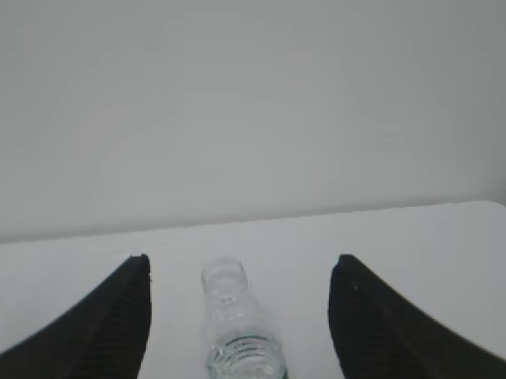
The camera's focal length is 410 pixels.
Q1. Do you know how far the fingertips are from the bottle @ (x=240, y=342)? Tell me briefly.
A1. Around 18.4 centimeters to the bottle @ (x=240, y=342).

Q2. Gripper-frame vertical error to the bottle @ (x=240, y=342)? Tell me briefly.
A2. Go 14.4 centimeters down.

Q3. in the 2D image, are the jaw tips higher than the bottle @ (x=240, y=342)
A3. Yes.

